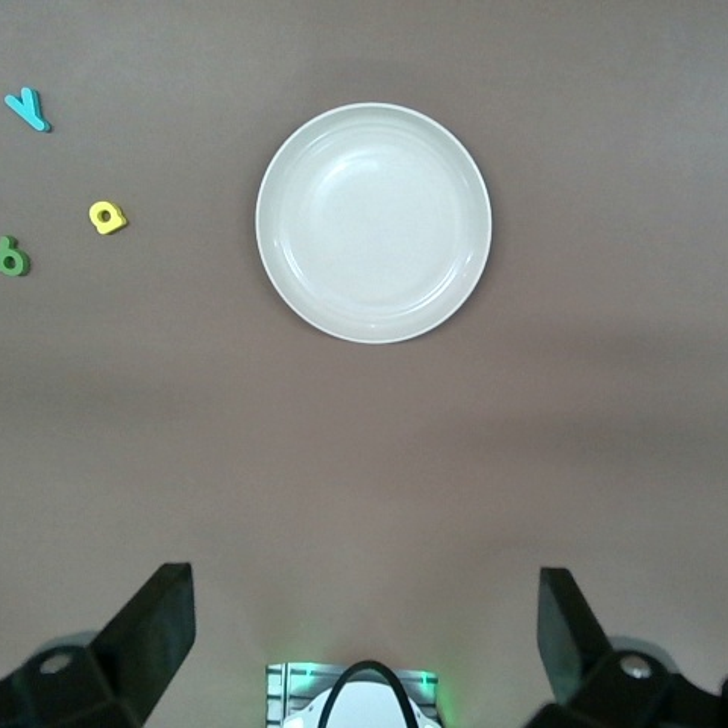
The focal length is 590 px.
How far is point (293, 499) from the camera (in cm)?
59.9
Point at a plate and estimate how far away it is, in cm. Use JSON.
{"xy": [373, 211], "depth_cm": 51.0}
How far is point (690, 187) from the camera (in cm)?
50.9
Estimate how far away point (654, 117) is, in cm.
49.2
